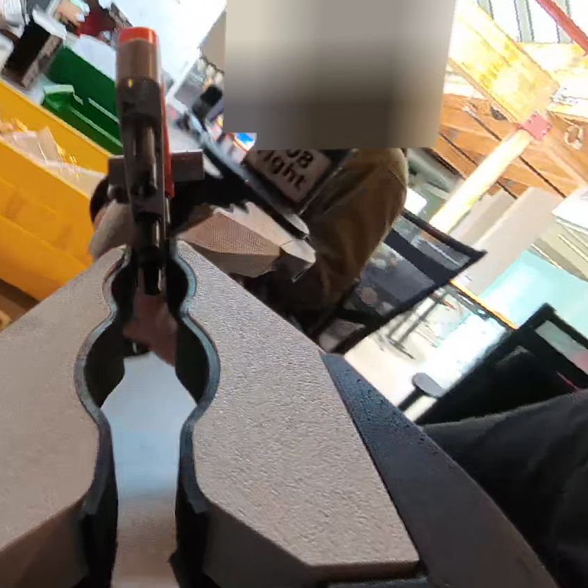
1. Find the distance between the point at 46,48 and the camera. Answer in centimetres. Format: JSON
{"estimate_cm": 114.2}
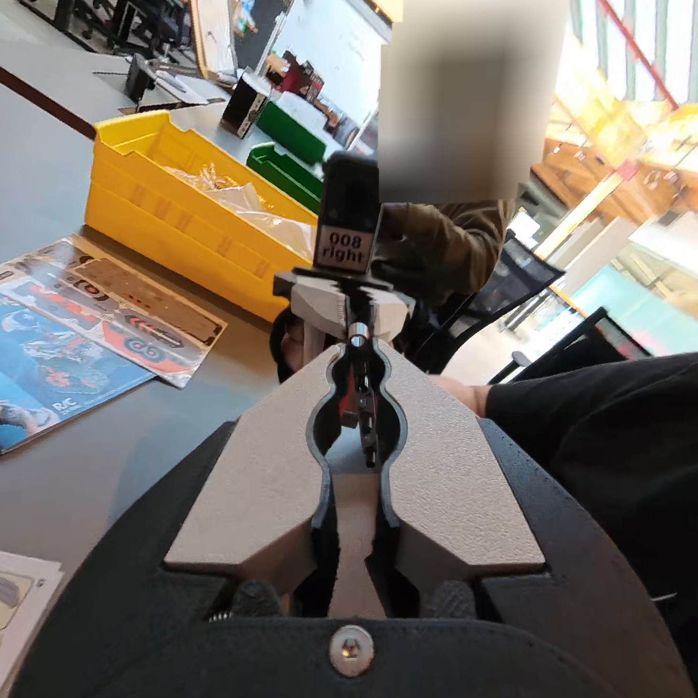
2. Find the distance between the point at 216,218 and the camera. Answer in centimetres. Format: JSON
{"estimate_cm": 43.2}
